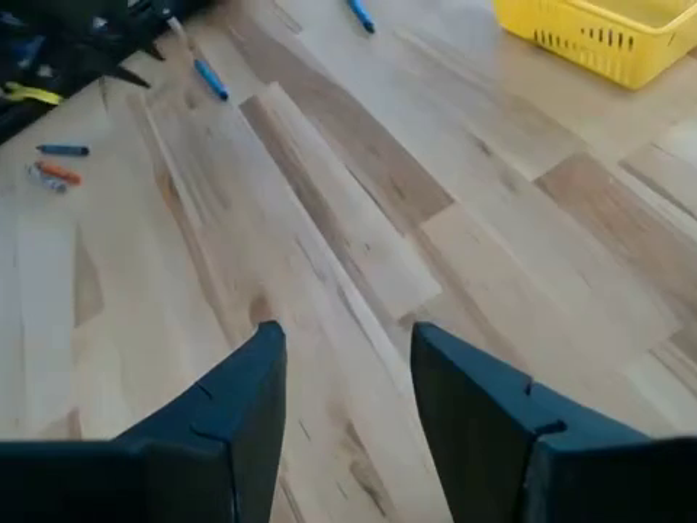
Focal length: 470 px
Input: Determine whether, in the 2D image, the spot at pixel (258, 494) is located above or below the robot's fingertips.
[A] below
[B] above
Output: [A] below
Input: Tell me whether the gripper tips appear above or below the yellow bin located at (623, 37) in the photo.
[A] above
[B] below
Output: [B] below
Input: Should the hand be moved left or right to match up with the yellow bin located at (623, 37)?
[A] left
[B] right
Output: [B] right
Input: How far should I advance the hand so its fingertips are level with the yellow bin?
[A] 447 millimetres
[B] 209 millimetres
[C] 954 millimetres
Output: [B] 209 millimetres
